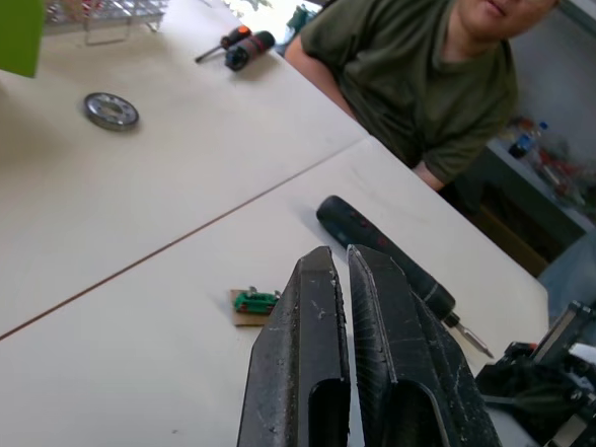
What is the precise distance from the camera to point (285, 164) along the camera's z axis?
480 mm

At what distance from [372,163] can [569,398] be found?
45.0 centimetres

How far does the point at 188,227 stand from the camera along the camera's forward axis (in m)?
0.334

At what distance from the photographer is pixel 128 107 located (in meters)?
0.383

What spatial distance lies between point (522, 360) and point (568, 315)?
0.113 ft

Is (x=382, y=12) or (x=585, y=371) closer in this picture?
(x=585, y=371)

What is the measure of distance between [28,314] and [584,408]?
0.299 m

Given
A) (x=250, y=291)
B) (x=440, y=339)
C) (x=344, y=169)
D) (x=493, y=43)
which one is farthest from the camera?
(x=493, y=43)

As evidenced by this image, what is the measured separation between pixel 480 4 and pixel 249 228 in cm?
70.3

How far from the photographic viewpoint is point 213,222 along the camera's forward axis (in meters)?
0.357

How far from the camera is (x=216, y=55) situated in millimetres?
566

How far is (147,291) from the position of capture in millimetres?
275

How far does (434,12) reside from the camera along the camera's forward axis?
0.841 m

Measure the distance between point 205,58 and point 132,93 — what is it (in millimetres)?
171

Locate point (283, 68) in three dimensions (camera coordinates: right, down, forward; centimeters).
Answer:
(-2.6, -27.5, 71.1)

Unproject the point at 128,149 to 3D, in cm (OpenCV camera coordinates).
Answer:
(-15.1, -6.6, 35.6)

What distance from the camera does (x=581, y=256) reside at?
904 mm

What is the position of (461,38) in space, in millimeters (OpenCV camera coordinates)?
(341, -386, 827)

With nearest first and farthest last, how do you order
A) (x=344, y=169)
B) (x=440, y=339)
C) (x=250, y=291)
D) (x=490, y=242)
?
(x=440, y=339)
(x=250, y=291)
(x=344, y=169)
(x=490, y=242)

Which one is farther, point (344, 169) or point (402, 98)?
point (402, 98)

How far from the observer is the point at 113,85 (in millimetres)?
398

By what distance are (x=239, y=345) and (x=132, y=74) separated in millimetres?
314

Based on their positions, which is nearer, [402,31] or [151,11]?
[151,11]
